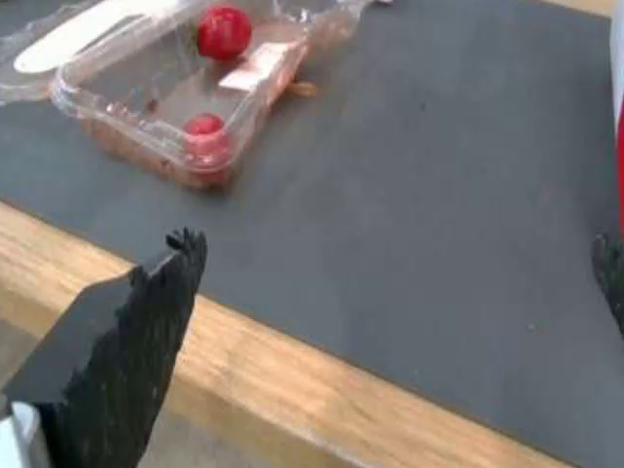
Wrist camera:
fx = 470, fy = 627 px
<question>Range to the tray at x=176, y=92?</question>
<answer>Approximately 30.9 cm.</answer>
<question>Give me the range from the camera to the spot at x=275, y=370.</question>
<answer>Approximately 18.7 cm.</answer>
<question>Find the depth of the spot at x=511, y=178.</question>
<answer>Approximately 27.2 cm.</answer>
